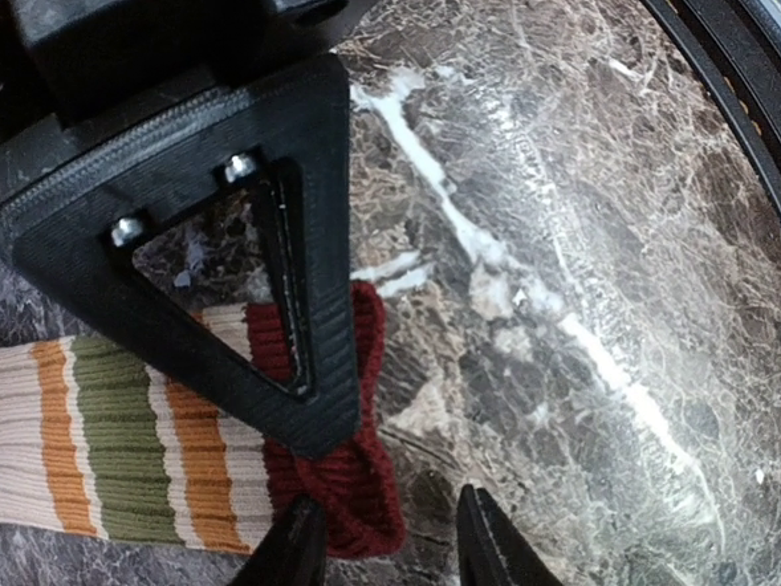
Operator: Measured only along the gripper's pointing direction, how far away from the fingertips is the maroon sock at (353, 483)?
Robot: 0.011 meters
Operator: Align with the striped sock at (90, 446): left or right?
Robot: left
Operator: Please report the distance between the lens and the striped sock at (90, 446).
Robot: 0.116 meters
